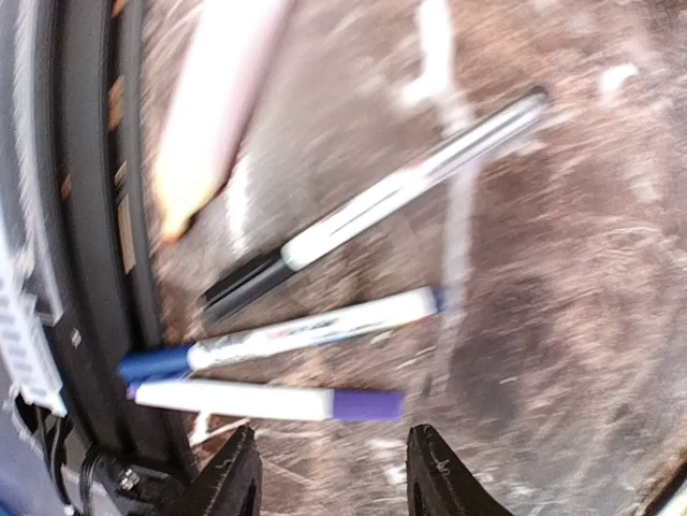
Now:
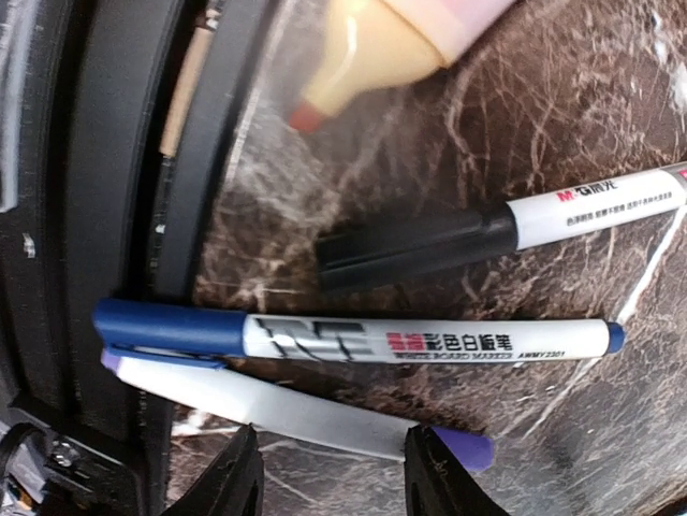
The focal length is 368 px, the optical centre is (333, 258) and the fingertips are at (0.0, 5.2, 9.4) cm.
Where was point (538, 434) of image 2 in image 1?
[454, 390]
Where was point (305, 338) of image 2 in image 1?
[224, 347]
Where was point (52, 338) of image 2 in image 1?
[102, 393]
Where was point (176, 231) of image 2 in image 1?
[146, 308]
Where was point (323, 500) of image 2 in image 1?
[317, 479]
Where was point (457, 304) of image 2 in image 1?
[311, 305]
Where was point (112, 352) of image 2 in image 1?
[131, 385]
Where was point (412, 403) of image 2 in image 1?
[325, 380]
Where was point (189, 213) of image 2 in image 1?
[147, 298]
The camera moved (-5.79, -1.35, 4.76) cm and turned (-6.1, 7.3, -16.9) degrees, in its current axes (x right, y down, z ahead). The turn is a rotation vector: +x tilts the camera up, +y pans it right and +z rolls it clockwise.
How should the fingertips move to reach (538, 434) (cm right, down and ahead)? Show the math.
Match in image 1: (454, 390)
Lens distortion: too large to triangulate
Estimated depth ≈ 10.9 cm
Right of the camera ≈ 7.4 cm
Down from the camera ≈ 6.4 cm
Offset = (right, down, depth) − fingertips = (7.4, 6.4, 10.9) − (0.0, 5.2, 9.4) = (7.4, 1.2, 1.5) cm
Between the fingers? no
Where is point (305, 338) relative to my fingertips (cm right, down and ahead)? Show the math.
Match in image 1: (224, 347)
Lens distortion: small
With the camera's turn undone = (224, 347) rotated by (6.1, -7.3, 16.9) degrees = (157, 267)
Parallax in x = 157 − 305 = -148 px
Pixels from centre = 157 − 333 = -176 px
Depth = (focal length × move right − pixels from centre × move ahead) ÷ parallax = (368 × (-5.79) − (-176) × 4.76) ÷ (-148) = (-2130.72 − (-837.76)) ÷ (-148) = -1292.96 ÷ (-148) = 8.7 cm
Right of the camera = (x − centre x) × depth ÷ focal length = (305 − 333) × 8.7 ÷ 368 = -0.7 cm
Down from the camera = (y − centre y) × depth ÷ focal length = (338 − 258) × 8.7 ÷ 368 = 1.9 cm
Offset = (right, down, depth) − fingertips = (-0.7, 1.9, 8.7) − (0.0, 5.2, 9.4) = (-0.7, -3.3, -0.7) cm
Between the fingers? no
